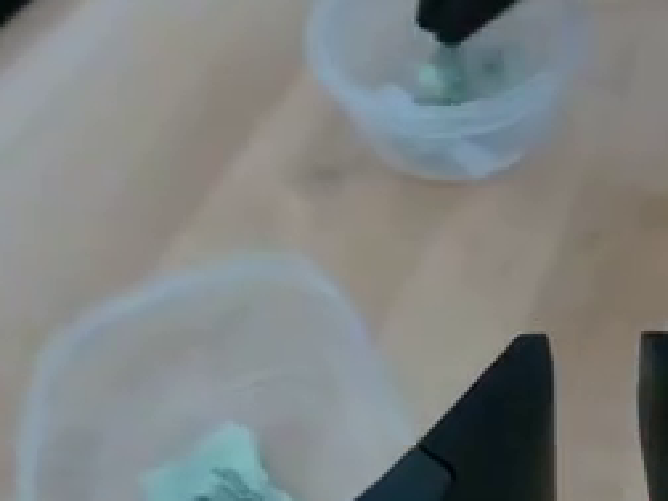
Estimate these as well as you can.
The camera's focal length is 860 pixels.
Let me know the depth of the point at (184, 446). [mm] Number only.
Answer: 290
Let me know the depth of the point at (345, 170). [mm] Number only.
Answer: 352
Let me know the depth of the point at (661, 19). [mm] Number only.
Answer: 376
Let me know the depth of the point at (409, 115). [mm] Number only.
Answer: 295
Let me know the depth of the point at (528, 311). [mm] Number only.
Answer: 296
